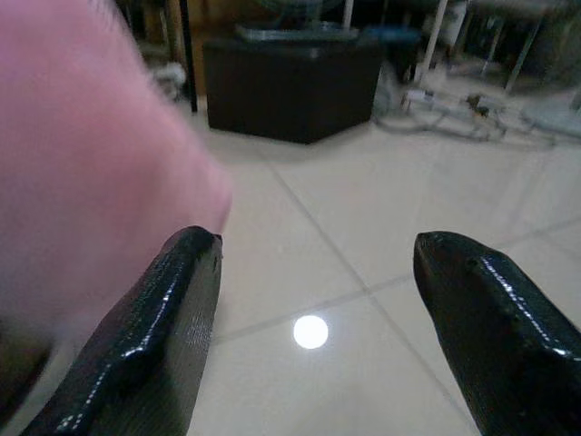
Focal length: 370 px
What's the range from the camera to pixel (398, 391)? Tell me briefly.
Seen from the camera, pixel (398, 391) lies at a depth of 60.1 cm.
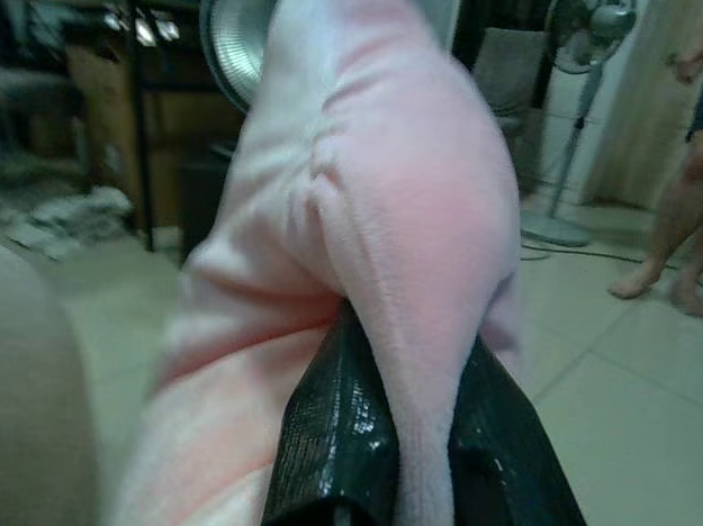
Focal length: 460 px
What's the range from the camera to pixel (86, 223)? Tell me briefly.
Seen from the camera, pixel (86, 223) lies at a depth of 126.1 cm.
